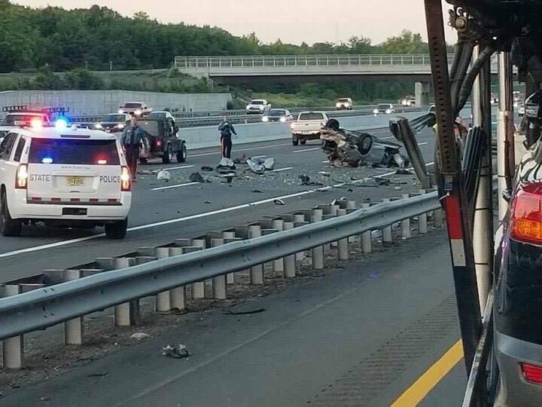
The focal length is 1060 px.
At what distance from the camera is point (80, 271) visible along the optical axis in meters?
9.00

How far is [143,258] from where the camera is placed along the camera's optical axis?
999 centimetres

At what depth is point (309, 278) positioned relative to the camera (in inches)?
510

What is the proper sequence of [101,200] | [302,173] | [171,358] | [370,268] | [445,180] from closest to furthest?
[445,180] < [171,358] < [370,268] < [101,200] < [302,173]

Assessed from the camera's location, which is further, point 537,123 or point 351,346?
point 351,346

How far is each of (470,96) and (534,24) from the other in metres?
1.05

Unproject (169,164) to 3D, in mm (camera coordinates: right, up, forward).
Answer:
(-3695, 1415, 38719)

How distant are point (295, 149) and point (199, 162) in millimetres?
10290

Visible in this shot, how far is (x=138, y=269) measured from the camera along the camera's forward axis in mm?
9055

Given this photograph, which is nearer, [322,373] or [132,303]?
[322,373]

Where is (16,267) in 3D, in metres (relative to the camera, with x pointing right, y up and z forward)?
(-3.33, -0.84, 13.85)

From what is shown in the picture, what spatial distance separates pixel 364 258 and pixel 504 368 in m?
10.5

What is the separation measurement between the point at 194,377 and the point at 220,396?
0.61 meters

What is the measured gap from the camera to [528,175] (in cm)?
441

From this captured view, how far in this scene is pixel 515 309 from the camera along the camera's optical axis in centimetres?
428

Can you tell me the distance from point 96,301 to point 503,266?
4.67 m

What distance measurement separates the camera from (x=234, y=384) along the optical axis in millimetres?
7703

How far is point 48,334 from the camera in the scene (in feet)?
32.3

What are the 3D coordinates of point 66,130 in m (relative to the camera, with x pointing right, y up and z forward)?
(-3.33, 1.18, 17.27)

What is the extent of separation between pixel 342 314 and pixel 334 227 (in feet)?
9.35

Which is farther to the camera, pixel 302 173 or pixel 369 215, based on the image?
pixel 302 173

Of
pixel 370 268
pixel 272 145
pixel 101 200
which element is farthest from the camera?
pixel 272 145

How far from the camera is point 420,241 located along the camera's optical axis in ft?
54.1
